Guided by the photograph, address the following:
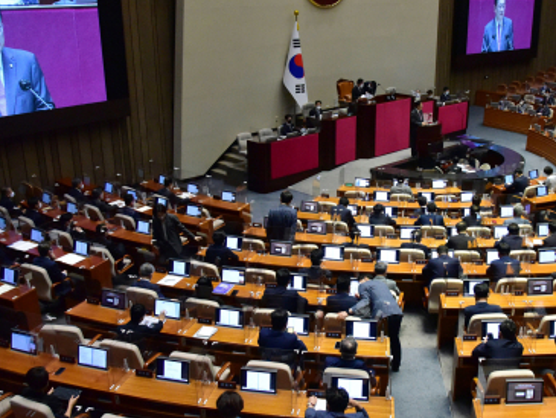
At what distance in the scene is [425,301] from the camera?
883 centimetres

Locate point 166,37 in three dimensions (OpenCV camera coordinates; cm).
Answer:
(-244, -382, 1538)

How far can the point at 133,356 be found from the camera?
20.7ft

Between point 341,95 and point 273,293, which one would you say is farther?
point 341,95

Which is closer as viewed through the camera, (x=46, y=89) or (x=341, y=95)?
(x=46, y=89)

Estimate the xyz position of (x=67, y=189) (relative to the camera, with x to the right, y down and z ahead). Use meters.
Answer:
(-4.17, -0.37, 14.00)

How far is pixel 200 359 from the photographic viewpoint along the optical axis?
6.10 m

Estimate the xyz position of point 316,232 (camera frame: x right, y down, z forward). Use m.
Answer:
(0.61, 0.37, 10.45)

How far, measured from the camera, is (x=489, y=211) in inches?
456

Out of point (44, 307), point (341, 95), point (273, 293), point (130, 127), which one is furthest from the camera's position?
point (341, 95)

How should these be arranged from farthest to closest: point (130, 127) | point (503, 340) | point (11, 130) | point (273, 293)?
point (130, 127)
point (11, 130)
point (273, 293)
point (503, 340)

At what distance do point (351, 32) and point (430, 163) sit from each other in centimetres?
437

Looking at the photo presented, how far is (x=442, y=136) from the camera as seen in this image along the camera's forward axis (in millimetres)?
19111

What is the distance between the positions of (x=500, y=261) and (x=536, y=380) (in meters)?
3.00

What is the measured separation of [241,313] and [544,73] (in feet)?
76.1

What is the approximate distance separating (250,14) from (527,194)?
783 cm

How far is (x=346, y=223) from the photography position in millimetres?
10514

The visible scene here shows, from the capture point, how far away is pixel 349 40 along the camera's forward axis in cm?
1870

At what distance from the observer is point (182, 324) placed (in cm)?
721

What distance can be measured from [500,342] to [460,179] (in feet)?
30.7

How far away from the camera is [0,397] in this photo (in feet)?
20.5

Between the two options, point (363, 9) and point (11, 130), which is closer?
point (11, 130)

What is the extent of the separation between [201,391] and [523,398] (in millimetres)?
2795
